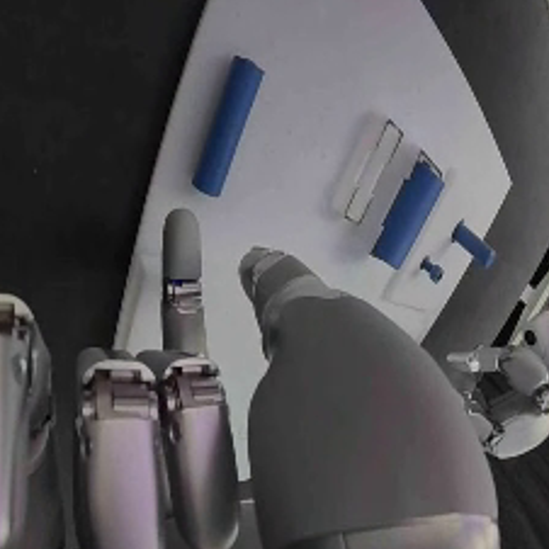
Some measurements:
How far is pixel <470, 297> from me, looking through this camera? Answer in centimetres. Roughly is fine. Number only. 44
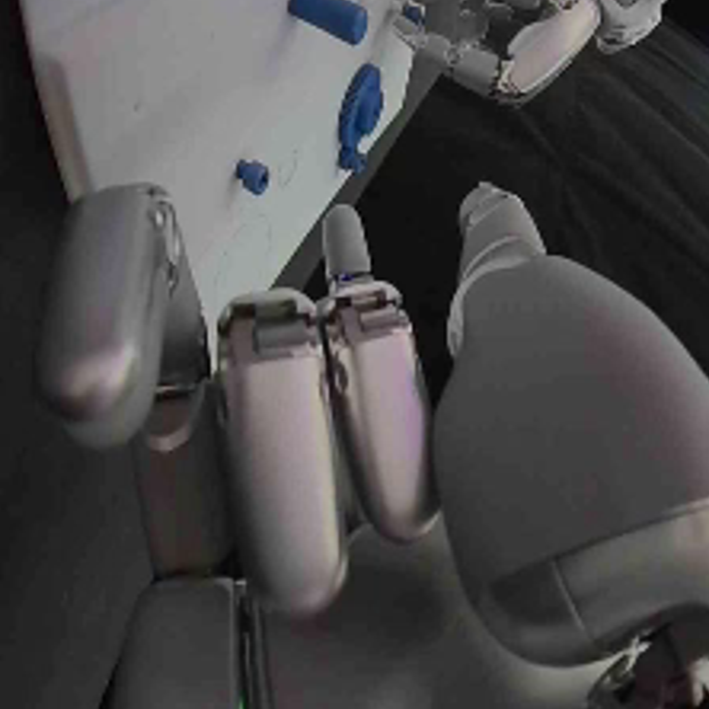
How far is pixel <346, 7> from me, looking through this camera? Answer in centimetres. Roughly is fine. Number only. 17
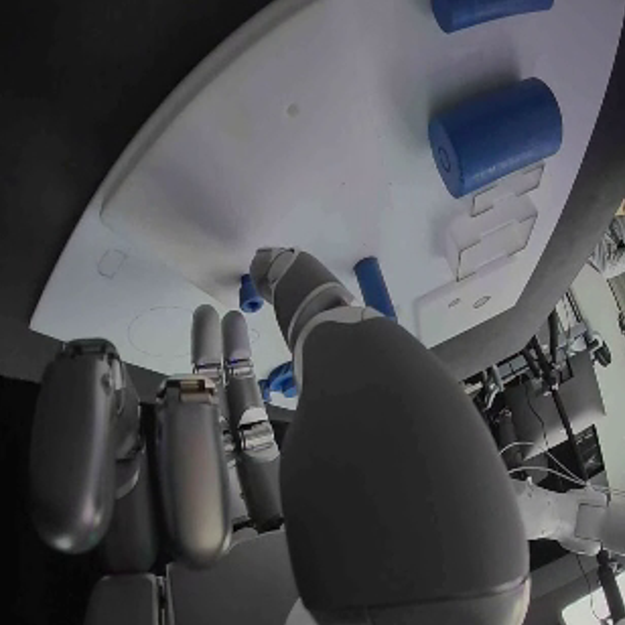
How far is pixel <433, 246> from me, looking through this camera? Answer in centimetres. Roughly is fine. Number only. 20
